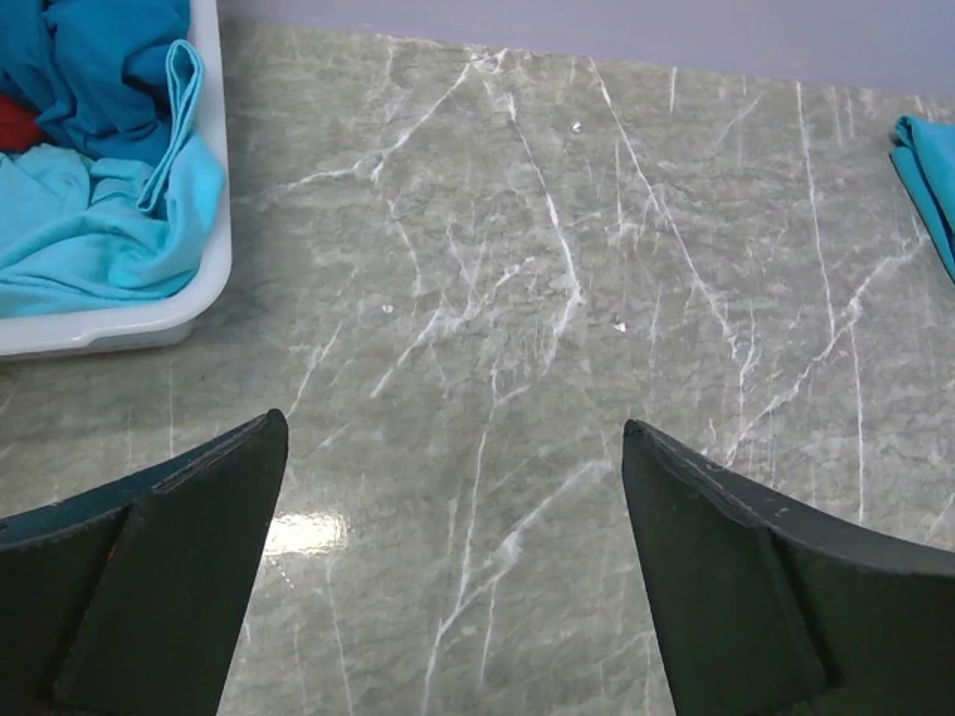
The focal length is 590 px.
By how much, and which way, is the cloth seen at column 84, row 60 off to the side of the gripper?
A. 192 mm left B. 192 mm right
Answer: A. 192 mm left
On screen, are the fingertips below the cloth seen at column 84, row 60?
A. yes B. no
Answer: A. yes
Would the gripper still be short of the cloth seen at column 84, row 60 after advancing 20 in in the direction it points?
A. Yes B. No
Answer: B. No
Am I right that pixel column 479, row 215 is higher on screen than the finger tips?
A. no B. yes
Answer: B. yes
